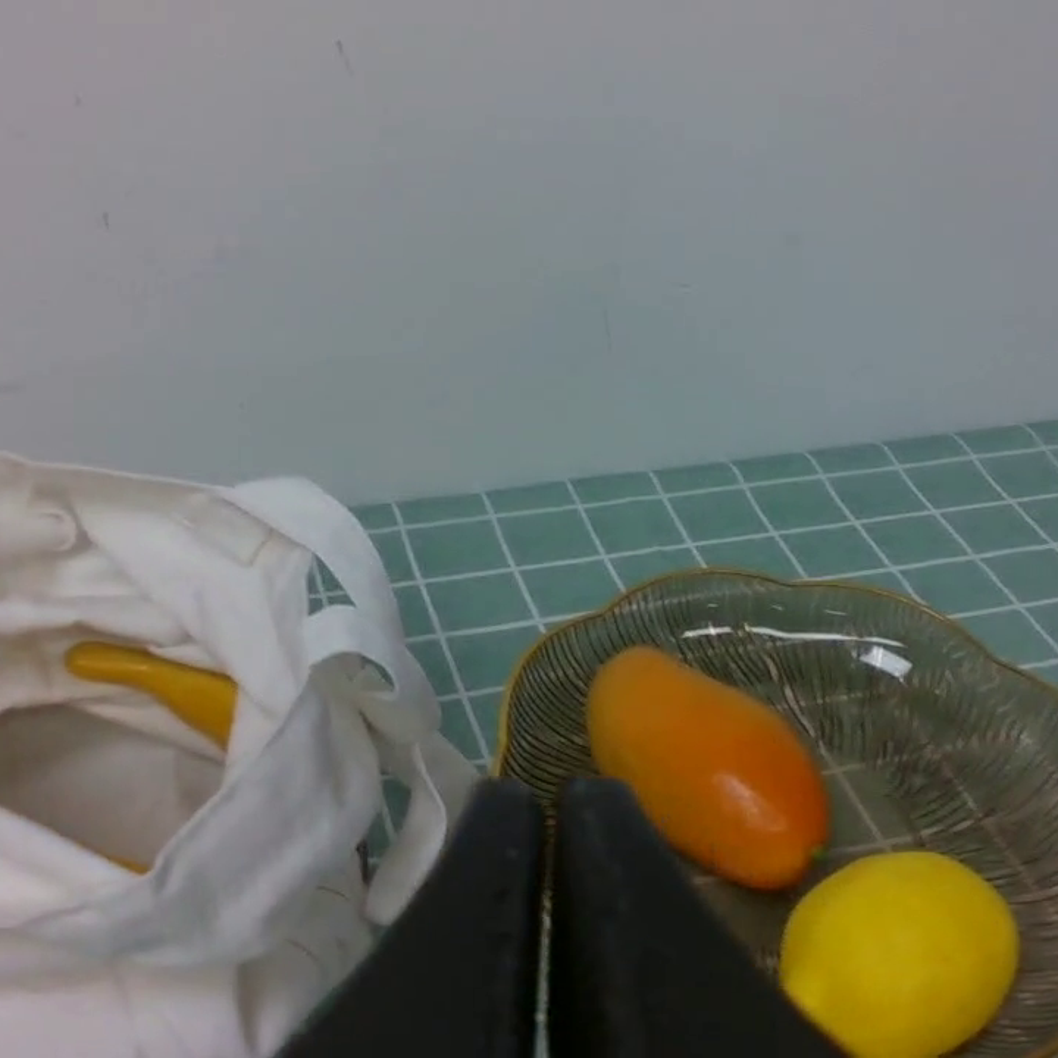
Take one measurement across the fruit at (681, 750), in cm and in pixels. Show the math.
Real span ~ 10.7 cm
Edges: (591, 690), (823, 845)
Apparent span = sqrt((823 - 591)**2 + (845 - 690)**2) = 279 px
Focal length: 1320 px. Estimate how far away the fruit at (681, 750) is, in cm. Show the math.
Distance = focal length * real span / apparent span = 1320 * 10.7 / 279 = 50.6 cm
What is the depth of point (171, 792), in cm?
50.2
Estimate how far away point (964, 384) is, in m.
0.762
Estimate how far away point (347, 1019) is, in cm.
6.8
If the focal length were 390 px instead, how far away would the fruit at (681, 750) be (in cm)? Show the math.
Distance = focal length * real span / apparent span = 390 * 10.7 / 279 = 15.0 cm
